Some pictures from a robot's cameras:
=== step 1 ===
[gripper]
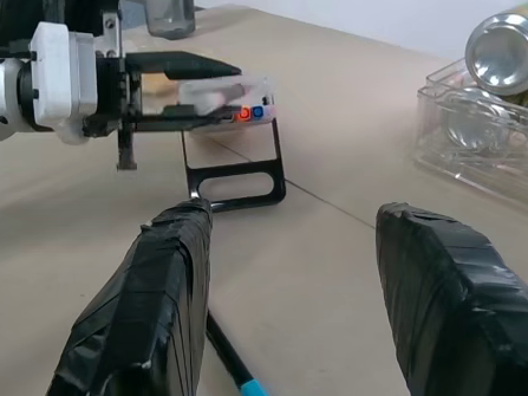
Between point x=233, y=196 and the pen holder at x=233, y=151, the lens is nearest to point x=233, y=196.
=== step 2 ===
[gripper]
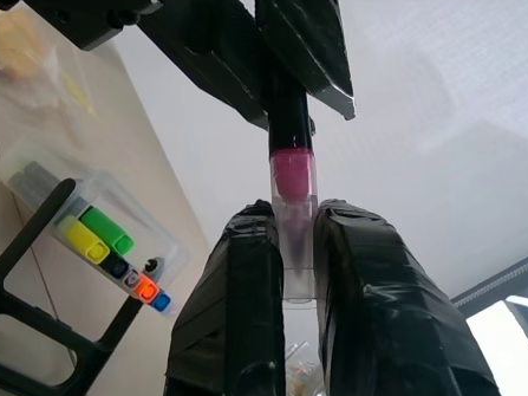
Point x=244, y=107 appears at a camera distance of 13.6 centimetres.
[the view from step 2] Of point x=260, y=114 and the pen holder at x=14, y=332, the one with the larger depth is the pen holder at x=14, y=332.
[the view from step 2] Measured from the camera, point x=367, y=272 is 6.6 centimetres away.
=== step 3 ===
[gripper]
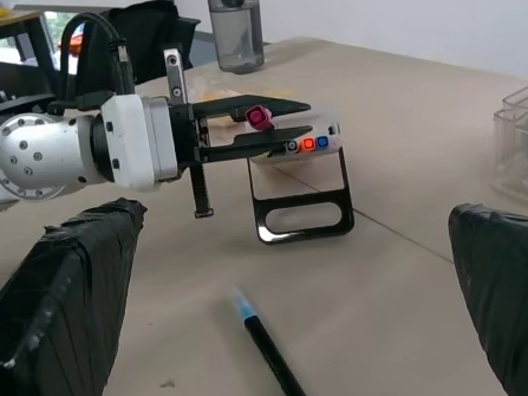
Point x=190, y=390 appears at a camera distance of 27.2 centimetres.
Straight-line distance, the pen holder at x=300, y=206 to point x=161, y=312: 15.2 centimetres.
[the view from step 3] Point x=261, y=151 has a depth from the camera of 31.9 centimetres.
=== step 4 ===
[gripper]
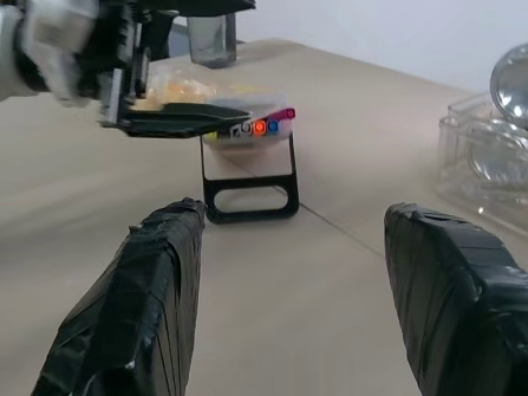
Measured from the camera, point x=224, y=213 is 38.6 centimetres away.
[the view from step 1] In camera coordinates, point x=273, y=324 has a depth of 28.6 centimetres.
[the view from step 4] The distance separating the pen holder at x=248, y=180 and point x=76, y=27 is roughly 18.8 centimetres.
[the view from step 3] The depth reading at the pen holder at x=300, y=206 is 40.9 centimetres.
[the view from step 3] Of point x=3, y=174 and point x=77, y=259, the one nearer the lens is point x=77, y=259.
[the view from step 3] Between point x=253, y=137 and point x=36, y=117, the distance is 14.4 centimetres.
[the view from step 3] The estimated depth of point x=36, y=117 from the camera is 29.4 centimetres.
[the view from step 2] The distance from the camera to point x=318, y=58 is 11.0 centimetres.
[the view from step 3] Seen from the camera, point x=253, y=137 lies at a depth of 31.9 centimetres.
